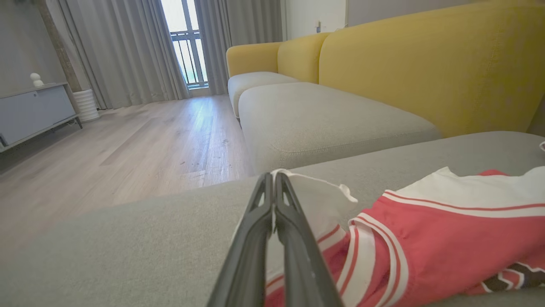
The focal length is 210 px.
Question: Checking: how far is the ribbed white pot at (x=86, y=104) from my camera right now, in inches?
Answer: 95.1 inches

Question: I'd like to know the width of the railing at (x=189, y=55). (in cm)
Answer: 39.3 centimetres

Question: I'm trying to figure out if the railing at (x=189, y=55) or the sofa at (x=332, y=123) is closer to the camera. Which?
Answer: the sofa

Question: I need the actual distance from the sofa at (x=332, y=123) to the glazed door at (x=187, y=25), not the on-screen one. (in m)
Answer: 3.438 metres

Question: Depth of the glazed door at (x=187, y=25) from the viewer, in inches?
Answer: 120.5 inches

